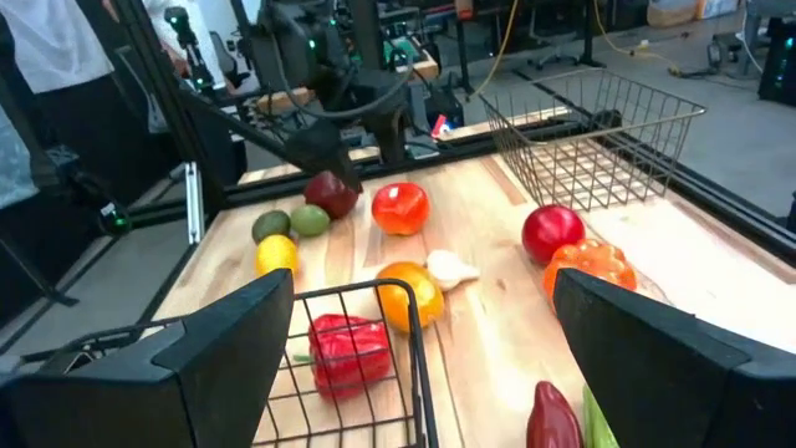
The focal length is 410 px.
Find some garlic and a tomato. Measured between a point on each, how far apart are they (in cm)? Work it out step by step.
Garlic: pixel (452, 271), depth ~ 44.7 cm
Tomato: pixel (402, 205), depth ~ 55.0 cm
Offset in the image plane ~ 9.3 cm
Depth offset = 55.0 - 44.7 = 10.3 cm
Total distance = sqrt(offset in the image plane**2 + depth offset**2) = sqrt(9.3**2 + 10.3**2) = 13.9 cm
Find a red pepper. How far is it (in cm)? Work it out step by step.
Location: (352, 359)
Edges: (312, 356), (389, 356)
Apparent span = 389 - 312 = 77 px
Real span ~ 6.6 cm
Depth = focal length * real span / apparent span = 410 * 6.6 / 77 = 35.1 cm
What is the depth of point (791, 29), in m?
2.404
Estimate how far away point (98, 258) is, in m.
2.556
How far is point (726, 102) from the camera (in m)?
2.750
